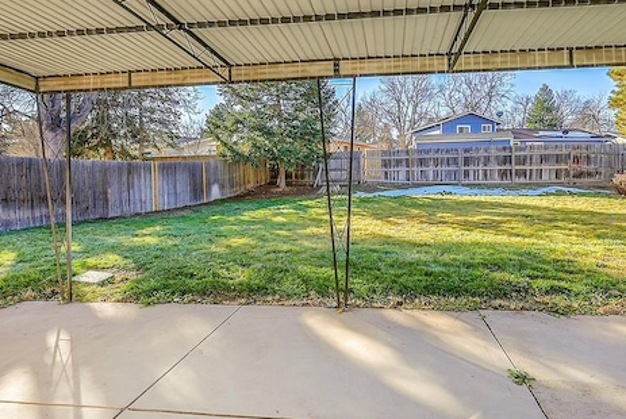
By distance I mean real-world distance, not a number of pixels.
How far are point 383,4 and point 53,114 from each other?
35.6 ft

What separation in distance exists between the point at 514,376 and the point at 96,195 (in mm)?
8723

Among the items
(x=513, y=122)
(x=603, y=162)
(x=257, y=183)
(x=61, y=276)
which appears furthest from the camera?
(x=513, y=122)

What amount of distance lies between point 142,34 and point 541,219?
7.01 meters

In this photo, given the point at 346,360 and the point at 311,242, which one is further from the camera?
the point at 311,242

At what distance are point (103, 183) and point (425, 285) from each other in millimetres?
7632

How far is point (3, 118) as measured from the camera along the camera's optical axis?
1109 centimetres

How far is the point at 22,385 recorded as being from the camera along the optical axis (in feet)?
8.14

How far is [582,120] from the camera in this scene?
2407 centimetres

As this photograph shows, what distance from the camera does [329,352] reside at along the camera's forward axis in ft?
8.69

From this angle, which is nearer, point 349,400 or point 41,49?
point 349,400

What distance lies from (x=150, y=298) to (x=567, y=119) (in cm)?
2981

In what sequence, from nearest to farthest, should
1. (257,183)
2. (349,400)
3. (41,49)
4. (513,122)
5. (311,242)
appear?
1. (349,400)
2. (41,49)
3. (311,242)
4. (257,183)
5. (513,122)

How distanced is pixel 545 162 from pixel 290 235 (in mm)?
9651

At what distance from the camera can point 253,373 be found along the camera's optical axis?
8.03ft

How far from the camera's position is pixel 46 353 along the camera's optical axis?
9.45 feet

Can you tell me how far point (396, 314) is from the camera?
3.20 metres

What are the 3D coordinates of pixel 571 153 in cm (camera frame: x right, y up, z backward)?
(825, 179, -1104)

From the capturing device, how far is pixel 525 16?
7.63ft

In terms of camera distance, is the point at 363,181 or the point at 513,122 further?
the point at 513,122

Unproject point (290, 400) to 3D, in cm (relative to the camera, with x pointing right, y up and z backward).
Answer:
(-11, -102, -214)

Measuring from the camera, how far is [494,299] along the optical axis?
338cm

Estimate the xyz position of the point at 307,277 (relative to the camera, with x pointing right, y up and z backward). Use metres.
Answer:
(-0.03, -0.73, -4.21)
